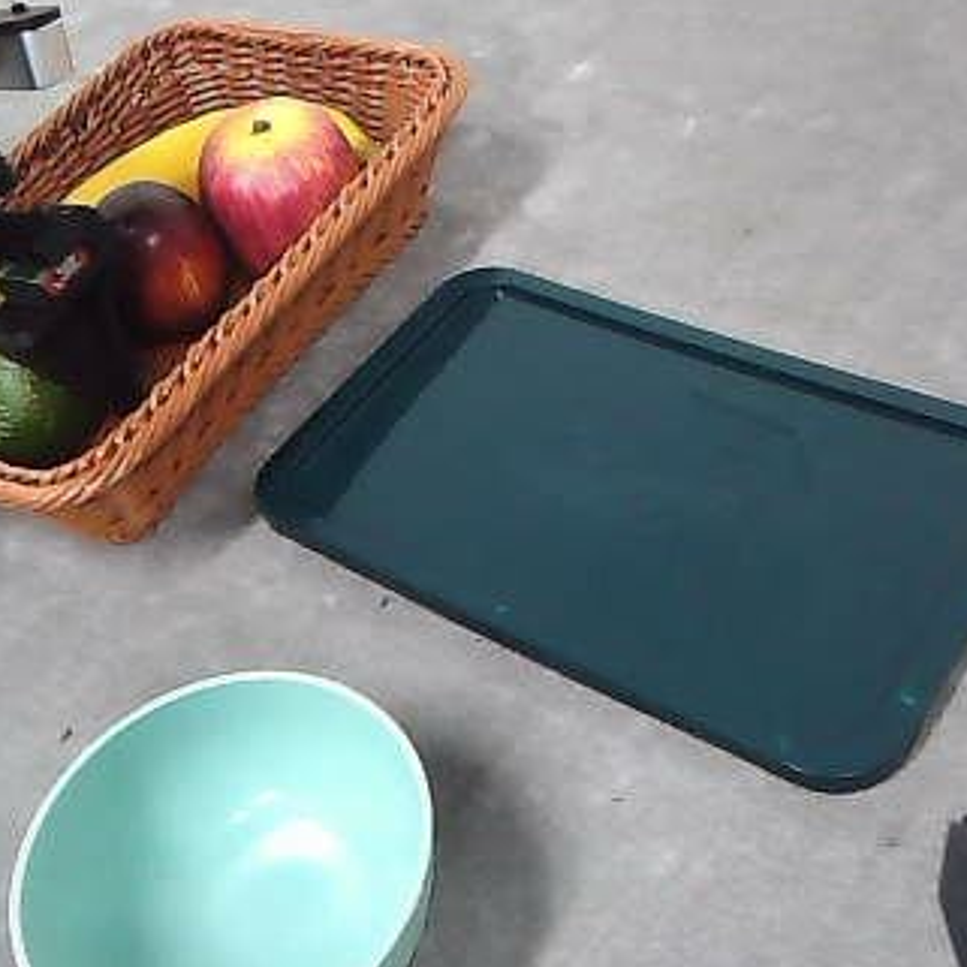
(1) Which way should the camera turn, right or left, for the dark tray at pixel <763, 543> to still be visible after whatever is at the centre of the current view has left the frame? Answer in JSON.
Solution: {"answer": "right"}
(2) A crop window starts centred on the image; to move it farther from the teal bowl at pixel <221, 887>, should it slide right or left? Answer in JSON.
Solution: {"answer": "right"}
